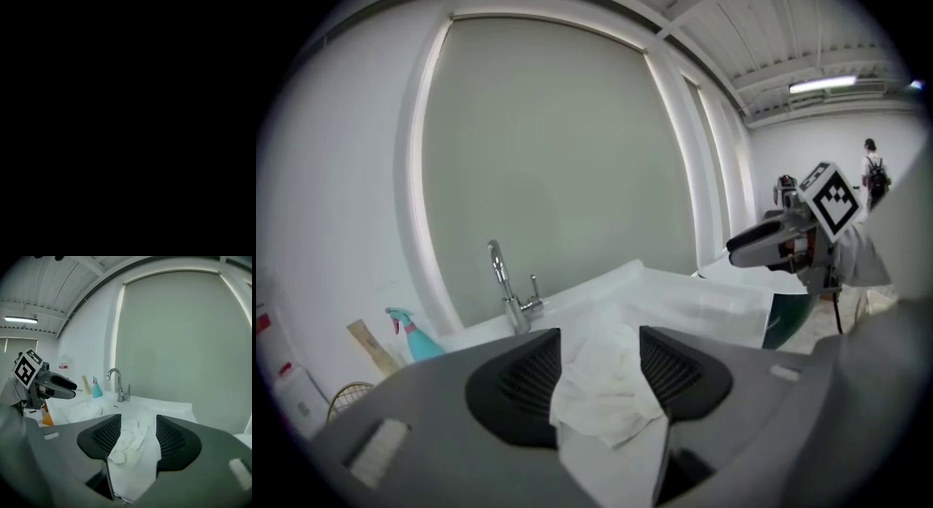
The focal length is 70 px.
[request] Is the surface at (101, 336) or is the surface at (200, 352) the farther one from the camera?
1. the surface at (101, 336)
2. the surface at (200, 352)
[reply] 1. the surface at (101, 336)
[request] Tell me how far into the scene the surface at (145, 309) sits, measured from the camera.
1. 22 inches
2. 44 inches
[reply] 1. 22 inches
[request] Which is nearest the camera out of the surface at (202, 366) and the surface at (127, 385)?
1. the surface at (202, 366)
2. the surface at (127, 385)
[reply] 1. the surface at (202, 366)
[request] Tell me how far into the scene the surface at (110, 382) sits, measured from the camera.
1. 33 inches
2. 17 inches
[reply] 1. 33 inches
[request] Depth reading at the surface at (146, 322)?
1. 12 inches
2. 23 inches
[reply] 2. 23 inches
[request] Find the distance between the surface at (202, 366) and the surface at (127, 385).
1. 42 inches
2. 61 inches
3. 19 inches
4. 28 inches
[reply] 4. 28 inches
